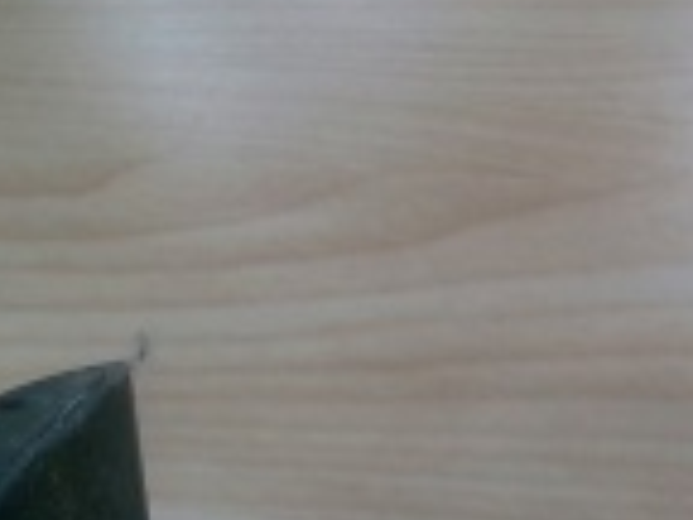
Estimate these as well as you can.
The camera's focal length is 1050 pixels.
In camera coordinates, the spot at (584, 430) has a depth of 6.6in.
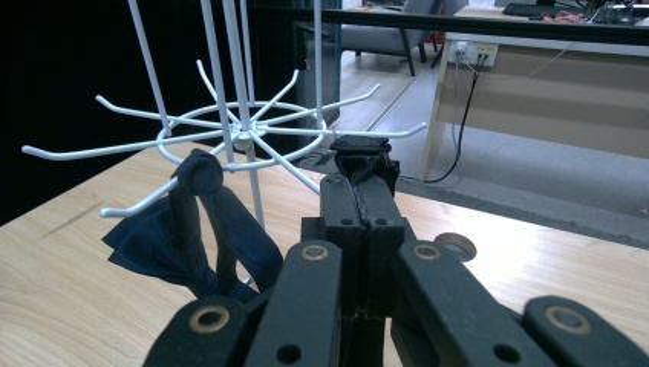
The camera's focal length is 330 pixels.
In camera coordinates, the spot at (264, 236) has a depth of 5.9in.
